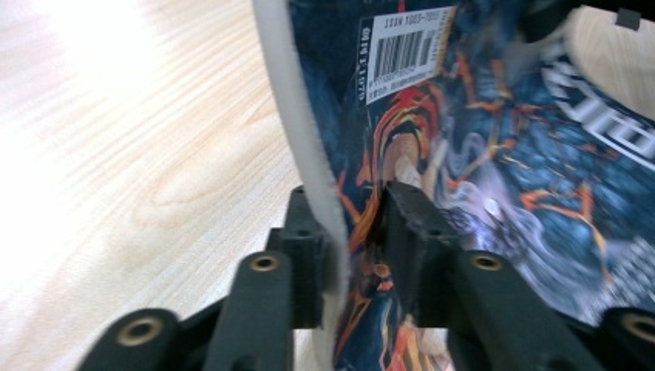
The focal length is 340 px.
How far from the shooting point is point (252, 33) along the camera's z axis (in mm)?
277

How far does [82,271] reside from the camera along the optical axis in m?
0.137

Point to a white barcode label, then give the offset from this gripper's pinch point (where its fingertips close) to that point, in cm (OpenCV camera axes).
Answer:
(405,51), offset (1.2, -4.5, -2.0)

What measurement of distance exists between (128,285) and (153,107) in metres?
0.118

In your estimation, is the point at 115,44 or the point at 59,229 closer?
the point at 59,229

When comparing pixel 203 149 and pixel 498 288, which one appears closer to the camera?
pixel 498 288

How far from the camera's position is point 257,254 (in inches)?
2.86

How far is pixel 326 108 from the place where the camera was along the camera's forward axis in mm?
76

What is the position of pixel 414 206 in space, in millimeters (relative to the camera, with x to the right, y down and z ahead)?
(23, 6, 90)

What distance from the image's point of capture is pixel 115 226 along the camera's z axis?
15.1 centimetres

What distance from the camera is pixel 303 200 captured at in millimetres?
94

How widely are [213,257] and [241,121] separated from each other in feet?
0.300

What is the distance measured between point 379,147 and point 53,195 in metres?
0.160

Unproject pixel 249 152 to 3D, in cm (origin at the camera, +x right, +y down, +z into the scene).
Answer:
(-4.4, -1.9, 18.7)

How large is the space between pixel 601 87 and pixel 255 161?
10.86 inches

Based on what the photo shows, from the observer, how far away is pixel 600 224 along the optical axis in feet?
0.551

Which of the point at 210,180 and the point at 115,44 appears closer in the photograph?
the point at 210,180

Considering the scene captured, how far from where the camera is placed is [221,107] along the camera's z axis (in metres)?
0.211
